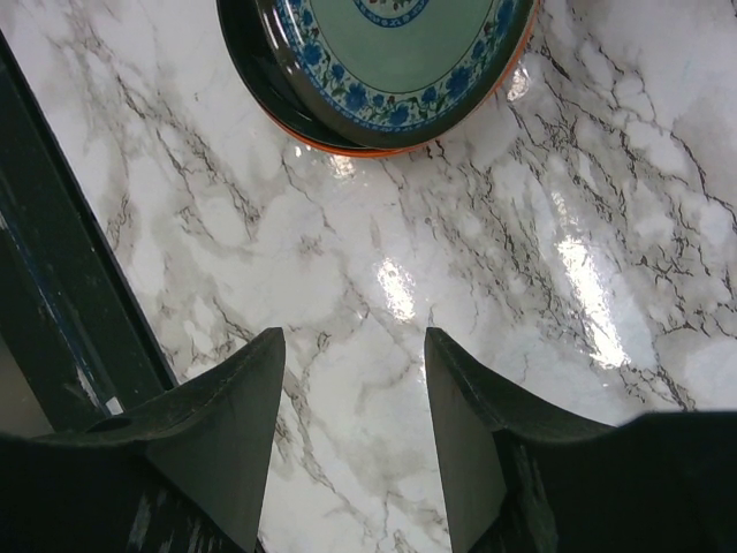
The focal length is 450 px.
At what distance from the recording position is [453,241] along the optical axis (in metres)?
0.253

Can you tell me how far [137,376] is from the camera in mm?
339

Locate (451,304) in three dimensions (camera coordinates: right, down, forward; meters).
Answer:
(0.047, 0.015, 0.263)

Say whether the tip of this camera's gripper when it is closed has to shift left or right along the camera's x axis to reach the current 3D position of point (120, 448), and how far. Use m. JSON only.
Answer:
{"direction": "left", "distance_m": 0.025}

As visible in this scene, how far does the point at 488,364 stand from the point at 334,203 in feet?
0.430

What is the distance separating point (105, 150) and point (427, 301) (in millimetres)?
232

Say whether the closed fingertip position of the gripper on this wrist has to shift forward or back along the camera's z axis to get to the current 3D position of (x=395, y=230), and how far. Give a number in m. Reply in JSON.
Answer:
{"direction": "forward", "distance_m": 0.111}

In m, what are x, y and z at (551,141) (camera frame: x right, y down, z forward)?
(0.091, -0.070, 0.228)

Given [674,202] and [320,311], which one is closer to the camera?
[674,202]

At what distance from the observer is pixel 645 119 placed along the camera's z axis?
0.705 feet

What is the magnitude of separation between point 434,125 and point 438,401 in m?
0.128

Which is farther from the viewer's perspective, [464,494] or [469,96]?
[469,96]

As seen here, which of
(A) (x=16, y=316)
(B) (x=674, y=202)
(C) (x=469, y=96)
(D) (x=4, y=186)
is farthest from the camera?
(A) (x=16, y=316)

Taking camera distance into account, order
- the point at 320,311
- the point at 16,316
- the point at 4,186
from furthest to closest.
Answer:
the point at 16,316 → the point at 4,186 → the point at 320,311

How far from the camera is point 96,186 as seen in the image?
0.304 metres

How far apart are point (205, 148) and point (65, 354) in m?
0.206

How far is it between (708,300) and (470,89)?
0.163m

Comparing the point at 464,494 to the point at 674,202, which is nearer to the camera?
the point at 464,494

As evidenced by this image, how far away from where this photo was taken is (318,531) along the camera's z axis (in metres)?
0.333

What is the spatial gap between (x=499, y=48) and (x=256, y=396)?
0.166m

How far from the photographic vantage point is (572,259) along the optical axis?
0.786 ft

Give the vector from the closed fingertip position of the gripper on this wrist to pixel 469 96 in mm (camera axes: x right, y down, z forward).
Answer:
(48, -99, 46)

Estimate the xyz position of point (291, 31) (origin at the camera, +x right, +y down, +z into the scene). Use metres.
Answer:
(-0.035, -0.109, 0.199)

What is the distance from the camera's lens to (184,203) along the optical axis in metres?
0.290

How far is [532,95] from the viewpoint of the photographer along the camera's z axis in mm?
225

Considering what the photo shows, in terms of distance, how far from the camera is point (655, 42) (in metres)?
0.206

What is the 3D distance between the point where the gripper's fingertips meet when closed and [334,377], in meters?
0.154
